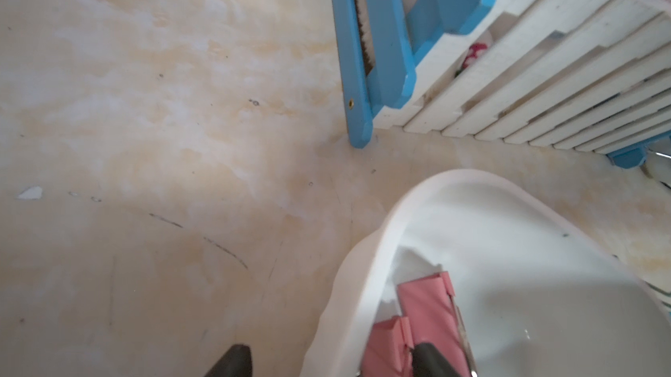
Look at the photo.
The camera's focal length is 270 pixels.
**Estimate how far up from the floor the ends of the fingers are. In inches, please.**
1.3

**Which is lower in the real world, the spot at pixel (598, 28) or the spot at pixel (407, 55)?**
spot at pixel (407, 55)

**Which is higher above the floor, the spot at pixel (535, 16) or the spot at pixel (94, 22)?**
spot at pixel (535, 16)

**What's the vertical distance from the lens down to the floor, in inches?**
5.2

